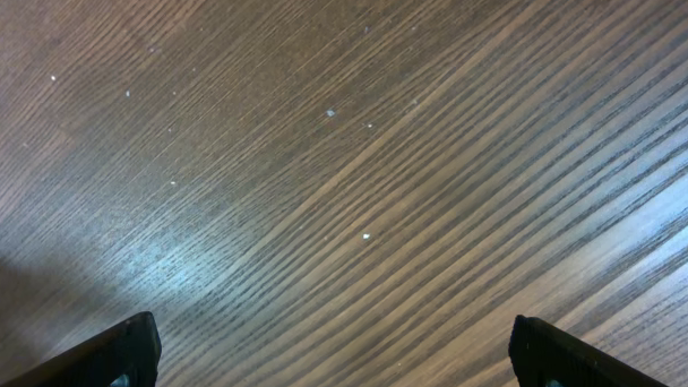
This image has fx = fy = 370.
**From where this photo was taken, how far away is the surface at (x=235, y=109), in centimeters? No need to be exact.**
20 cm

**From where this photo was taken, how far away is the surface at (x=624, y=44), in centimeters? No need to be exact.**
17 cm

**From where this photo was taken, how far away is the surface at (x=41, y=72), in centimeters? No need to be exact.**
22 cm

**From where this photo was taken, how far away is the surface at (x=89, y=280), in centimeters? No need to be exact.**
22 cm

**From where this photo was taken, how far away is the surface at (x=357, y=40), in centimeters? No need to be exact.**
19 cm

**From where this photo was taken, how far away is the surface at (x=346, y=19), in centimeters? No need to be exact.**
19 cm

